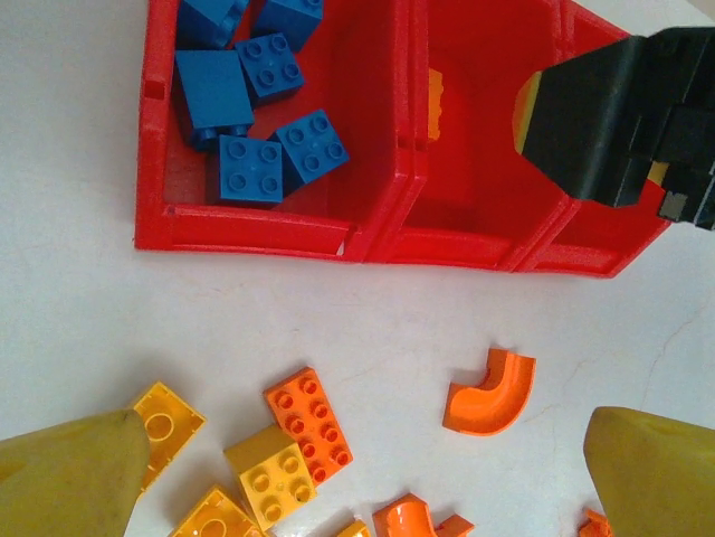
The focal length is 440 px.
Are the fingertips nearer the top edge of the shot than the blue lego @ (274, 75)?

No

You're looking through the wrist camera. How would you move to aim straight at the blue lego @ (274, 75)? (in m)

Left by 0.050 m, then up by 0.063 m

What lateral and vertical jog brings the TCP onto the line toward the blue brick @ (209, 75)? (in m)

Left by 0.077 m, then up by 0.064 m

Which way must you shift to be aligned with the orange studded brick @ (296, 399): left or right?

Left

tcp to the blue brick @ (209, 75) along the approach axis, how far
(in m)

Roughly 0.167 m

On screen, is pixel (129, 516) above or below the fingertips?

Below

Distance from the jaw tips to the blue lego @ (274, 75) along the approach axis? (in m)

Roughly 0.196 m

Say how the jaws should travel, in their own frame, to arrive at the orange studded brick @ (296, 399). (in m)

Left by 0.038 m, then down by 0.105 m, then forward by 0.125 m

